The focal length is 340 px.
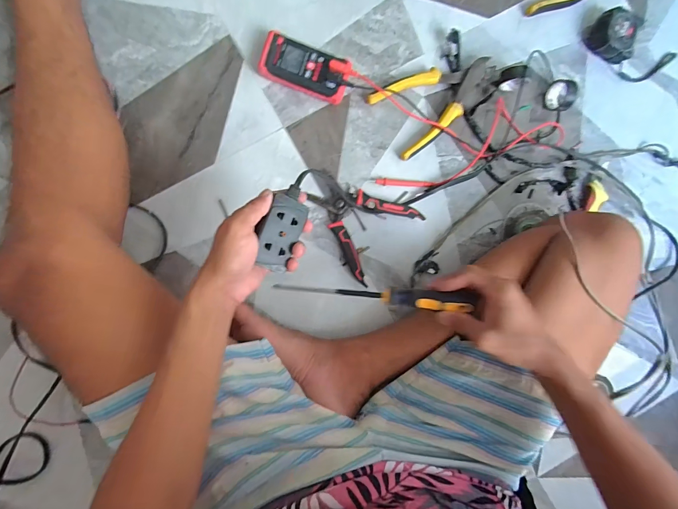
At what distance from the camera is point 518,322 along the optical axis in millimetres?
348

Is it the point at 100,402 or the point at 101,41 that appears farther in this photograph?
the point at 101,41

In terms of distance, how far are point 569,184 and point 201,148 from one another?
0.560 meters

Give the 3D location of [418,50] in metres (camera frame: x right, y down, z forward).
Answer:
(0.120, -0.309, 0.513)

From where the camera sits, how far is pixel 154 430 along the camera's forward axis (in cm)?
28.4

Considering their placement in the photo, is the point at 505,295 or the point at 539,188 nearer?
the point at 505,295

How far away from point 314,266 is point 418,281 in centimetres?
15.6

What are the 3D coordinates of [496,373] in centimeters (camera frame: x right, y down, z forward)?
(18.5, 13.9, 39.8)

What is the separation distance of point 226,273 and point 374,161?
29.2 centimetres

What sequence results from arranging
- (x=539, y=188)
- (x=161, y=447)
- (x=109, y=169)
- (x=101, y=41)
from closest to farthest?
1. (x=161, y=447)
2. (x=109, y=169)
3. (x=101, y=41)
4. (x=539, y=188)

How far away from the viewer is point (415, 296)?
15.81 inches

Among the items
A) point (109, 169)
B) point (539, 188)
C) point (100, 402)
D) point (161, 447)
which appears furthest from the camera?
point (539, 188)

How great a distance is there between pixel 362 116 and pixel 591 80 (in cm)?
38.1

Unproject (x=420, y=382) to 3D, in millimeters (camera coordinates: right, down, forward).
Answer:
(101, 159, 422)

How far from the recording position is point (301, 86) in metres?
0.470

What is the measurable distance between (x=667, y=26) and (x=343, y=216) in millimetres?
643

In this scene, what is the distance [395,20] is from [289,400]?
0.548 m

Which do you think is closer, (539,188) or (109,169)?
(109,169)

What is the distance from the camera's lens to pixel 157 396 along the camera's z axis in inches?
11.52

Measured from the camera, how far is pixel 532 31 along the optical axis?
53.9cm

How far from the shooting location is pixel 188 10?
1.537 feet

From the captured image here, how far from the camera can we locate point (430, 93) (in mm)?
516

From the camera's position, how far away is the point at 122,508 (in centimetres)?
26.2
